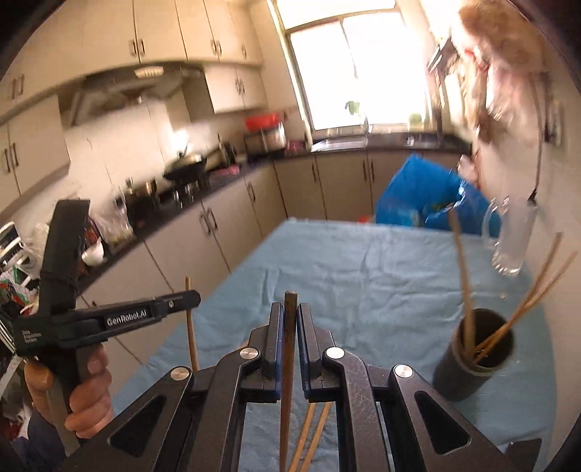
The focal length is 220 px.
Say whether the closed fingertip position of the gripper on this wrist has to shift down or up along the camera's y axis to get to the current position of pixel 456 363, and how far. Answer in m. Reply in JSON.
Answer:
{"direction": "down", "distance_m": 0.079}

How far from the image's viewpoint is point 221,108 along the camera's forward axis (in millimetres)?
1396

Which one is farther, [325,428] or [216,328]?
[216,328]

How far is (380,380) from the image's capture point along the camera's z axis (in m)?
0.065

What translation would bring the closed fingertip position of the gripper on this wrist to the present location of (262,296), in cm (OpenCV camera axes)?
(-4.9, 5.1, 30.5)

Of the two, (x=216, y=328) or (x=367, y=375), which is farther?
(x=216, y=328)

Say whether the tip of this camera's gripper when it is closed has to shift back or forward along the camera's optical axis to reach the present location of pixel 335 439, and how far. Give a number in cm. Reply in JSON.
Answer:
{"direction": "forward", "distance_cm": 5.8}

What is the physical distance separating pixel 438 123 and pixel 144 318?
6.447ft

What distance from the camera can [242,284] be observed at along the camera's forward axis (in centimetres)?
47.7

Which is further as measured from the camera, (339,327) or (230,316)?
(230,316)

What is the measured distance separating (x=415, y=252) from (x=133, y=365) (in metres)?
1.233

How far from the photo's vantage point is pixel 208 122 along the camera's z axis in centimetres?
165.4

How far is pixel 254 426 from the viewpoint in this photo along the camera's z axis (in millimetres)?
220

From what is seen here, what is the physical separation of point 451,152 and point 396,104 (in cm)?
79.4

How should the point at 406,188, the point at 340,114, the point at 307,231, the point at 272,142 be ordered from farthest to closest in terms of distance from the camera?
the point at 340,114, the point at 272,142, the point at 406,188, the point at 307,231

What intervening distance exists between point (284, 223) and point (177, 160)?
3.163 ft

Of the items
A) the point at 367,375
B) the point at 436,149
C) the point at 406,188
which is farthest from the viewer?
the point at 436,149

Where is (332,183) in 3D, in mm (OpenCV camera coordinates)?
(325, -486, 1512)

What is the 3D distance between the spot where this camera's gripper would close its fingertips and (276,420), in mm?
202

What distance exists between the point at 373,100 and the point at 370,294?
6.191 feet

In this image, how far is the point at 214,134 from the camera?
68.38 inches

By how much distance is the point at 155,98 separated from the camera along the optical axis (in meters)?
1.152

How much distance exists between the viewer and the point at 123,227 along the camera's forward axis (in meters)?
0.825

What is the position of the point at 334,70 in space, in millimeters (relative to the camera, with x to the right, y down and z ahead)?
(433, -1633, 1474)

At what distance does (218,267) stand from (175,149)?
1005 millimetres

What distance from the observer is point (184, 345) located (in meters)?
0.355

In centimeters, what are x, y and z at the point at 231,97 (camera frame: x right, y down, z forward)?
(-44.7, -124.7, 145.0)
